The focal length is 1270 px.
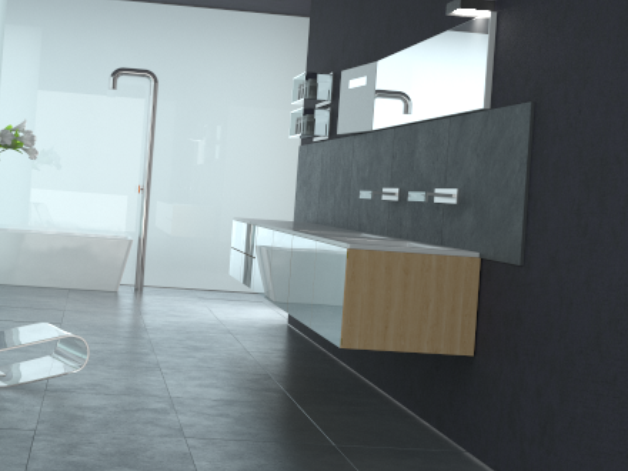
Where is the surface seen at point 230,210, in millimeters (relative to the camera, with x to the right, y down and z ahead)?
(-1123, -337, 16943)

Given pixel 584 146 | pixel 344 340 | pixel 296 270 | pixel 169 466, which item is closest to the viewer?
pixel 584 146

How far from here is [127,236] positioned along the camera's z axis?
1672cm

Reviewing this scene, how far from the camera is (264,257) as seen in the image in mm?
9866

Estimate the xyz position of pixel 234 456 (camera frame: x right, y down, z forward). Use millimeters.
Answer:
(-397, 1098, 6355)

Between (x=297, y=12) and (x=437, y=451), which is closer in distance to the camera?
(x=437, y=451)

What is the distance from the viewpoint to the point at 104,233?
16677 mm

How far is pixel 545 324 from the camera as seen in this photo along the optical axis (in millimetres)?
5887

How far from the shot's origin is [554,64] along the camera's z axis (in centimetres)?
598

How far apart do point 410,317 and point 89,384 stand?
2.47 meters

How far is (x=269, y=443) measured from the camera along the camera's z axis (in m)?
6.76

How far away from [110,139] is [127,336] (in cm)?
609

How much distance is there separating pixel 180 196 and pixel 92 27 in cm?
252

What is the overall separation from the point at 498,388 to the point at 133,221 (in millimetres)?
10822

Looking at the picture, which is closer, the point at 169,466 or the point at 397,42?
the point at 169,466

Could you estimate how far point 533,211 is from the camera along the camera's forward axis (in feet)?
20.2

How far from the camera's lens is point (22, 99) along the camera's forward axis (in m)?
16.4

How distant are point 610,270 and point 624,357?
38 cm

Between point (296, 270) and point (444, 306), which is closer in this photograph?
point (444, 306)

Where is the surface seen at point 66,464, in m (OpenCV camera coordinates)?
(-1.14, 1.06, 5.85)

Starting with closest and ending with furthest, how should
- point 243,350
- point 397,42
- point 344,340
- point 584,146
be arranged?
1. point 584,146
2. point 344,340
3. point 397,42
4. point 243,350

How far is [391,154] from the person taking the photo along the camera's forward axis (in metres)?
9.03

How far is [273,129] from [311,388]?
8.58 m
